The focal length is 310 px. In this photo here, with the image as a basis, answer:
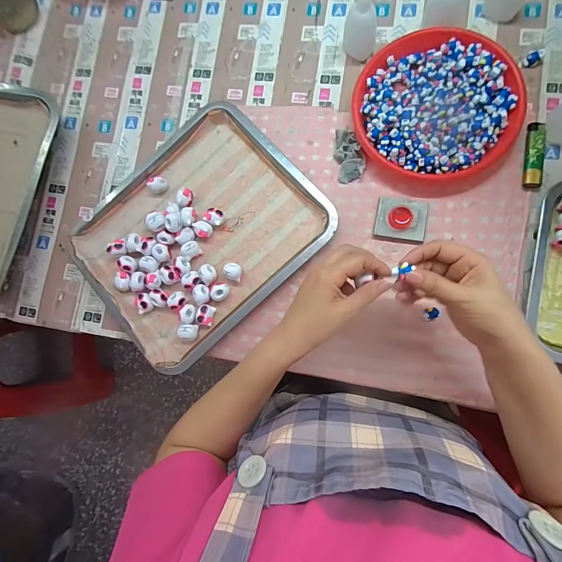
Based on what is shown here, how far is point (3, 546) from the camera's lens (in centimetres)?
95.9

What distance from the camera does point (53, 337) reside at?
1.157 m

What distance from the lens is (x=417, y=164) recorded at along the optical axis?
1.273ft

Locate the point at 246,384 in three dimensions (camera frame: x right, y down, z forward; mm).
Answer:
(-34, 103, 311)

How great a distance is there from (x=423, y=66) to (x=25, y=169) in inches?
22.45

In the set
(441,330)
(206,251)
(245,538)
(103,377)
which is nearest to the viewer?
(245,538)

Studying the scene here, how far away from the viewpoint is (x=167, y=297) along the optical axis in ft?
1.377

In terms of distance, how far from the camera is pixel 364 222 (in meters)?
0.410

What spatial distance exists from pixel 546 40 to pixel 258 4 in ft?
1.265

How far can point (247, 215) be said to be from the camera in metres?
0.431

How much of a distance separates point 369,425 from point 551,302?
10.68 inches

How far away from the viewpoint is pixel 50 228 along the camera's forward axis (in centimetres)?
46.0

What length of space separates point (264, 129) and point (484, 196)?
30.1 centimetres

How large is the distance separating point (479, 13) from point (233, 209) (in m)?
0.416

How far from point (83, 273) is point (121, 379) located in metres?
0.896

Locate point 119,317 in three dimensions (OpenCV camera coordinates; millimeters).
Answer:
(-215, 49, 417)

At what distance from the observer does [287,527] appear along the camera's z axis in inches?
8.00

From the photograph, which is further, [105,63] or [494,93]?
[105,63]

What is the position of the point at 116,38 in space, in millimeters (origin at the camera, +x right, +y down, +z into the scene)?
(-247, -364, 470)

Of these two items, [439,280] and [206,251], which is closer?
[439,280]

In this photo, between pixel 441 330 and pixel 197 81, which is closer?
pixel 441 330

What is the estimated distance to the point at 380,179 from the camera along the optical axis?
0.408m

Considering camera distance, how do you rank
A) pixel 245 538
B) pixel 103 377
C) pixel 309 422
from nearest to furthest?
1. pixel 245 538
2. pixel 309 422
3. pixel 103 377
